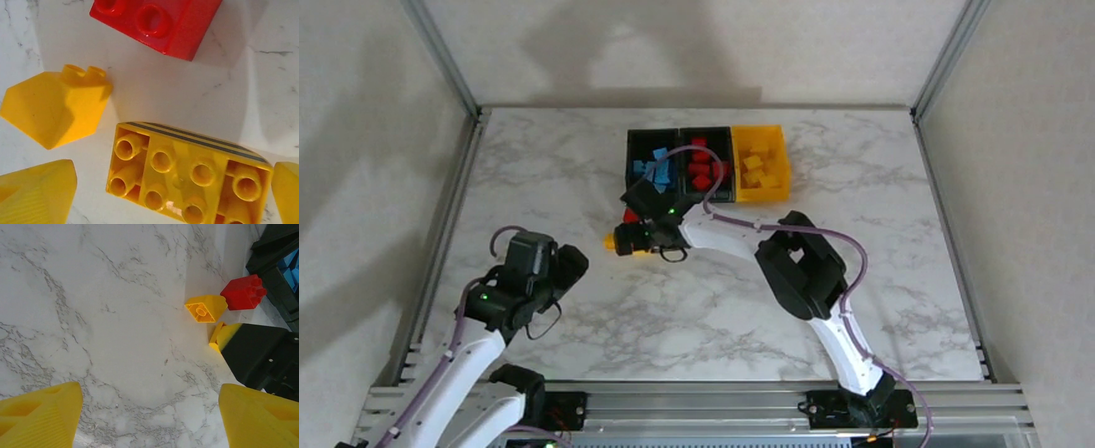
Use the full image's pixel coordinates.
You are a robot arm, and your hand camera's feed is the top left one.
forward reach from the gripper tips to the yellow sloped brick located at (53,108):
1 centimeter.
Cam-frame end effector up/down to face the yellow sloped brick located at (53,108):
Up.
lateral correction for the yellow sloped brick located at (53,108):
Left 5 centimeters.
